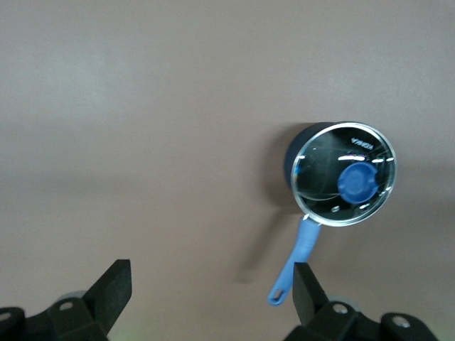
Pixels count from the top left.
**Question:** What left-right shift would put the TCP in line with the blue knob (mm)?
**Answer:** right by 197

**Question:** What vertical correction in the tool frame aligns the tool tip with the blue knob (mm)?
**Answer:** up by 24

**Question:** In the direction the gripper is pointing, how far off is the blue knob (mm)? Digits only.
**Answer:** 245

